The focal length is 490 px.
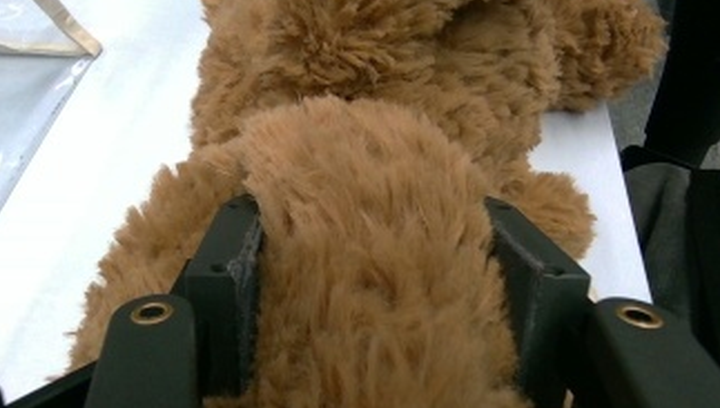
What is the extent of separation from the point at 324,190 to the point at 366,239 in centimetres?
1.3

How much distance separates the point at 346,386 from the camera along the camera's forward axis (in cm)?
7.3

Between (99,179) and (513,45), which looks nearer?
(513,45)

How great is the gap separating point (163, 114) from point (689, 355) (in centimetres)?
25.8

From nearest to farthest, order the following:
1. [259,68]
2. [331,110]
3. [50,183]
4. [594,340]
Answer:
1. [594,340]
2. [331,110]
3. [259,68]
4. [50,183]

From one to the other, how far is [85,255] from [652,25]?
275 mm

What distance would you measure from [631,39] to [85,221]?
0.867ft

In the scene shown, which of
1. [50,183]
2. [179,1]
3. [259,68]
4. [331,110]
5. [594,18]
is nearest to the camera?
[331,110]

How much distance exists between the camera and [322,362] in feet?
0.25

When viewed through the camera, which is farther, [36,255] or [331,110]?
[36,255]

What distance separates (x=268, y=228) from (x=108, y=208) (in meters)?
0.18

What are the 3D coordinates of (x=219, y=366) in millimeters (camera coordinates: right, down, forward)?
(-22, 26, 76)

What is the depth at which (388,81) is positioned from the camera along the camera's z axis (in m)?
0.16

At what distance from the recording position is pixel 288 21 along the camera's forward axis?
15.0 centimetres

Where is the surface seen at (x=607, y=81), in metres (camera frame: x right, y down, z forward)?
(0.113, -0.056, 0.230)

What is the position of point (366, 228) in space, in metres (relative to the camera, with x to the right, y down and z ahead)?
(0.001, 0.004, 0.086)

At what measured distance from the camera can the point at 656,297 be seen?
0.959 feet

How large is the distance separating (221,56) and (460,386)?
0.14 meters

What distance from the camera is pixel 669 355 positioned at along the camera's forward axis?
6.4cm

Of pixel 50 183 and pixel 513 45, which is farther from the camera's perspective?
pixel 50 183

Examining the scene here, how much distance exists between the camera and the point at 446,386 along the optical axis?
0.07m

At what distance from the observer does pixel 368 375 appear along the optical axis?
0.241 ft

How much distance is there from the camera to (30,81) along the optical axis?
27.9 centimetres
